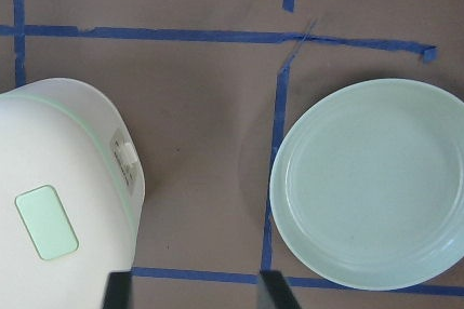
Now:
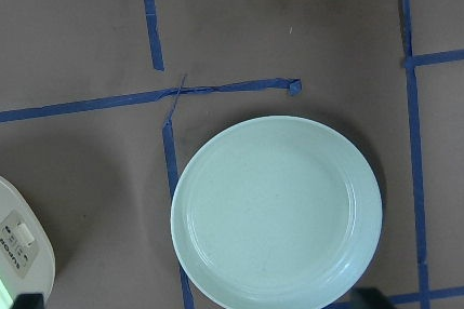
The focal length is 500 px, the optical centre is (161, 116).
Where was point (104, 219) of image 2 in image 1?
[197, 157]
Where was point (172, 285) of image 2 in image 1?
[253, 236]
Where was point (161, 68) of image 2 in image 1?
[291, 9]
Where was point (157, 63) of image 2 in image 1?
[287, 3]
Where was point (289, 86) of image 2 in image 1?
[423, 52]
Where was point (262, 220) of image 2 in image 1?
[362, 187]
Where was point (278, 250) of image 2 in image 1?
[372, 220]
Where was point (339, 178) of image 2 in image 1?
[454, 158]
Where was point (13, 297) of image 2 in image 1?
[128, 210]
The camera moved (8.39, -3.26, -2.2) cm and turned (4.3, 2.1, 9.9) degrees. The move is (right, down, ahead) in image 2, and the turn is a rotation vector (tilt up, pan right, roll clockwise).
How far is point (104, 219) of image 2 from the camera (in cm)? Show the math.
Same point in image 1: (197, 157)
Lens distortion: small
With the camera's turn undone = (197, 157) rotated by (-4.3, -2.1, -9.9) degrees = (189, 189)
Disparity in x = 189 - 104 = 85 px
Pixels from centre = 189 - 161 = 28 px
Depth = (focal length × move right - pixels from centre × move ahead) / disparity = (500 × 8.39 - 28 × (-2.2)) / 85 = (4195 - (-61.6)) / 85 = 4256.6 / 85 = 50.1 cm
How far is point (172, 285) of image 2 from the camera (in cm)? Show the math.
Same point in image 1: (253, 236)
Lens distortion: small
With the camera's turn undone = (253, 236) rotated by (-4.3, -2.1, -9.9) degrees = (259, 259)
Disparity in x = 259 - 172 = 87 px
Pixels from centre = 259 - 161 = 98 px
Depth = (focal length × move right - pixels from centre × move ahead) / disparity = (500 × 8.39 - 98 × (-2.2)) / 87 = (4195 - (-215.6)) / 87 = 4410.6 / 87 = 50.7 cm
